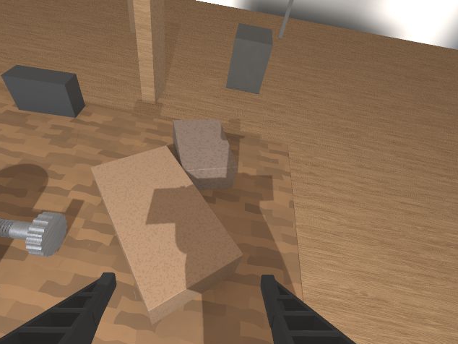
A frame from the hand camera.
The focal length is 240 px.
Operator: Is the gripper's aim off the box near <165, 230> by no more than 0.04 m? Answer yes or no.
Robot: no
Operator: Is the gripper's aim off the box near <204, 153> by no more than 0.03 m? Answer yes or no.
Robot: yes
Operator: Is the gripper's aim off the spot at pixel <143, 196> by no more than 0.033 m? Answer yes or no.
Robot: no
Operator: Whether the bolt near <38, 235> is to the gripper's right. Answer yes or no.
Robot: no
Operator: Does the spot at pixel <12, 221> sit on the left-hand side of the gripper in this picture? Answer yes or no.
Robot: yes
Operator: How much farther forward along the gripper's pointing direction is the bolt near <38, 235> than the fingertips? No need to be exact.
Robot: approximately 12 cm
